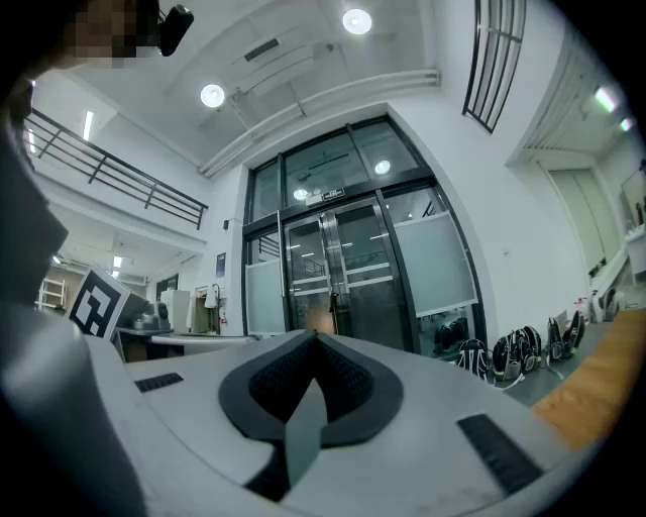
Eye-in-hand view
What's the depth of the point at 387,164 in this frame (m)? 2.16
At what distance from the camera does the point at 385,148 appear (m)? 2.23
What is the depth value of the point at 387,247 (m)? 1.81
